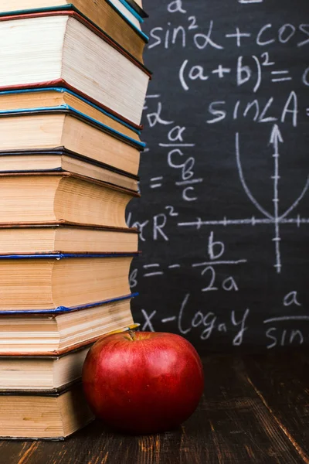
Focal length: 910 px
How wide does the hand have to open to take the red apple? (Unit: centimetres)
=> 8.0 cm.
